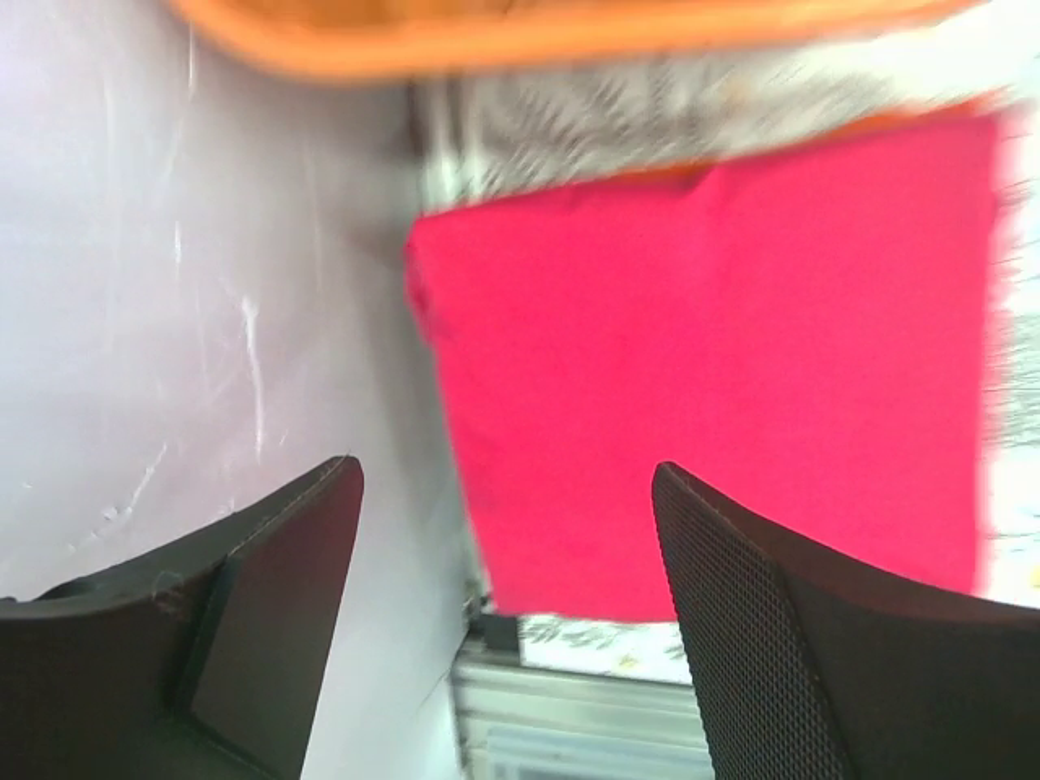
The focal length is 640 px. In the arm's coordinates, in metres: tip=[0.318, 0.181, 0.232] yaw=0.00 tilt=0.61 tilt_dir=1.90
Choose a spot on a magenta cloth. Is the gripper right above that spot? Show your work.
Magenta cloth: pixel (764, 325)
Spot straight below the gripper: (582, 337)
Error right in the image ≈ 0.079 m
Error up in the image ≈ 0.009 m
Image right, in the arm's axes = (cos(yaw), sin(yaw)) = (cos(0.00), sin(0.00)) = (1.000, 0.000)
Image up, in the arm's axes = (-sin(yaw), cos(yaw)) = (0.000, 1.000)
Move = error right · image right + error up · image up = 0.079 · (1.000, 0.000) + 0.009 · (0.000, 1.000) = (0.079, 0.009) m
New position = tip + move = (0.318, 0.181) + (0.079, 0.009) = (0.397, 0.190) m
Distance to move = √(0.079² + 0.009²) = 0.080 m
Lined up (within 0.02 m)? 0.080 ≥ 0.02, so no
